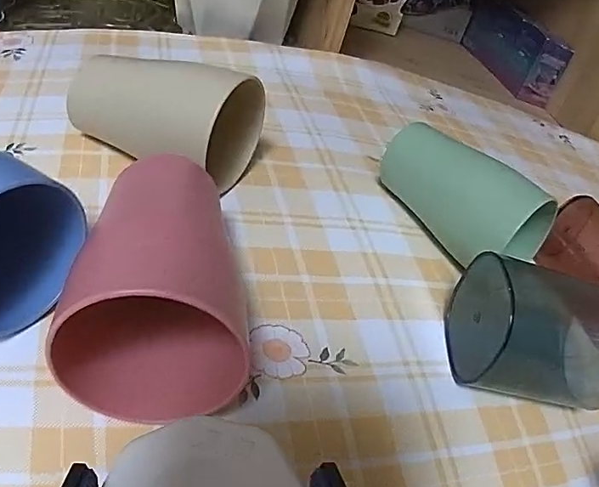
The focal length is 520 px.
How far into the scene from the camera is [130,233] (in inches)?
6.92

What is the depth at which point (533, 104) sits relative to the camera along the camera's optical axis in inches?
29.19

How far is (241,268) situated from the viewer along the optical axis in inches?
10.52

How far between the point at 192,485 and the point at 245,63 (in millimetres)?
420

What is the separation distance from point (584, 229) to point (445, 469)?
20.1cm

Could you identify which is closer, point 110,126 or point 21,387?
point 21,387

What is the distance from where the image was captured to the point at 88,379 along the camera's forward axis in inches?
7.10

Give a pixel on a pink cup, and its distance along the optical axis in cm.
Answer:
(155, 293), 15.0 cm

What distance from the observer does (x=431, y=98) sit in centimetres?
53.4

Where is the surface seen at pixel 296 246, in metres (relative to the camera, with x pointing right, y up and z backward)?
(-0.001, -0.001, -0.292)

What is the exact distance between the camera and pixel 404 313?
28.0 centimetres

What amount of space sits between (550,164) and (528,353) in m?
0.377

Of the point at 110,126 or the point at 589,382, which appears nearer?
the point at 589,382

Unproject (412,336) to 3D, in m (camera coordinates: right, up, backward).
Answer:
(0.060, -0.047, -0.270)

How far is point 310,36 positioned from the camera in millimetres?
537

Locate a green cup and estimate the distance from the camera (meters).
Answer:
(460, 191), 0.300 meters

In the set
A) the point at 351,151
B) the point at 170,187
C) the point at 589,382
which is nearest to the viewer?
the point at 170,187

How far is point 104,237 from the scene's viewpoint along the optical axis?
0.177 m

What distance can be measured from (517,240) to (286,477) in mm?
278
